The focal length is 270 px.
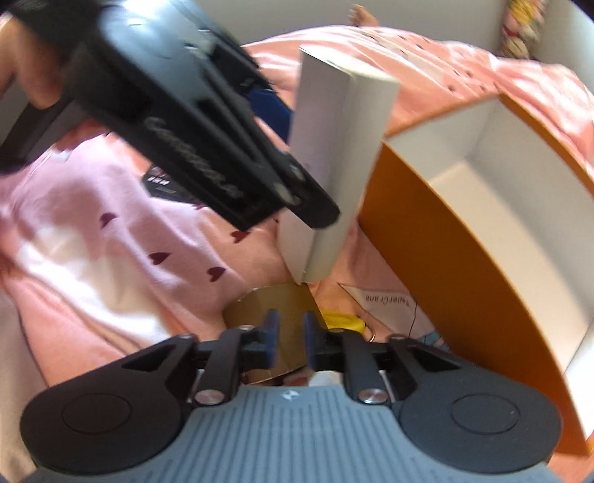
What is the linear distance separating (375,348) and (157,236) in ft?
0.49

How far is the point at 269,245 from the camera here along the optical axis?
210 millimetres

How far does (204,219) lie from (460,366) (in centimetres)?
17.6

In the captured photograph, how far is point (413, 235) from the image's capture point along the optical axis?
0.19 metres

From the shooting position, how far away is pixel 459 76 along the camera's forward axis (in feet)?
1.25

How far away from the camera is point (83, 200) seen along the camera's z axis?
0.540ft

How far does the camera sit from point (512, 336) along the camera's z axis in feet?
0.41

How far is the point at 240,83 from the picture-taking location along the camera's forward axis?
135 mm

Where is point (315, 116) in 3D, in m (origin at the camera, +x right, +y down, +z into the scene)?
(0.011, -0.061, 0.117)

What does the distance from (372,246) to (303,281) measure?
96 millimetres

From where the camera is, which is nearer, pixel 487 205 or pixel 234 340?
pixel 234 340

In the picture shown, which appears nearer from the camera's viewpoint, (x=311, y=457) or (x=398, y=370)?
(x=311, y=457)

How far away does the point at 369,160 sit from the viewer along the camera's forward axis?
125 mm

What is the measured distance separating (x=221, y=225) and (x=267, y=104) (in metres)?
0.09

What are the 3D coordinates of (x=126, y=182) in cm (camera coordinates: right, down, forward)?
(-12.5, -5.1, 18.0)

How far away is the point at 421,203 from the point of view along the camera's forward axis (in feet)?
0.53

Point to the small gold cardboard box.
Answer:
[276,303]
